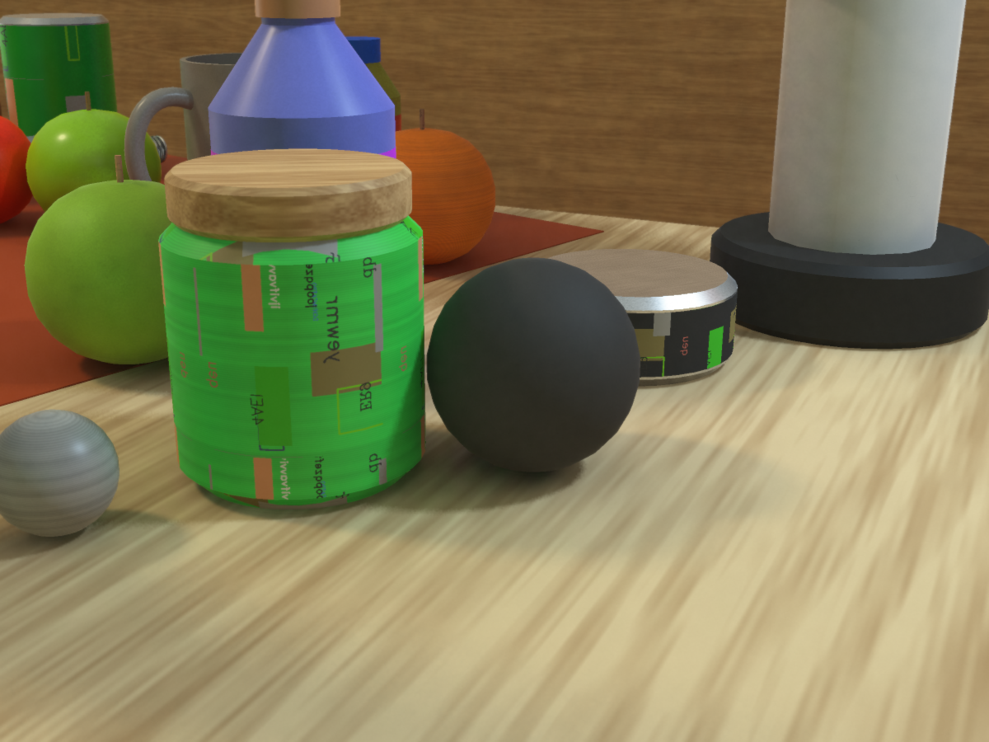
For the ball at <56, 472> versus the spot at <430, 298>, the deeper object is the spot at <430, 298>.
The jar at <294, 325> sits 33 cm from the camera.
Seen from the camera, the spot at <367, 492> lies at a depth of 36 cm.
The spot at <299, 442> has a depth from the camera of 35 cm.
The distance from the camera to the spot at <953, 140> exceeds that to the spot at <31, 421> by 278 cm.
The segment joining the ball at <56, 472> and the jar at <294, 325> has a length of 7 cm.
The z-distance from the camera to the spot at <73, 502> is 33 cm.
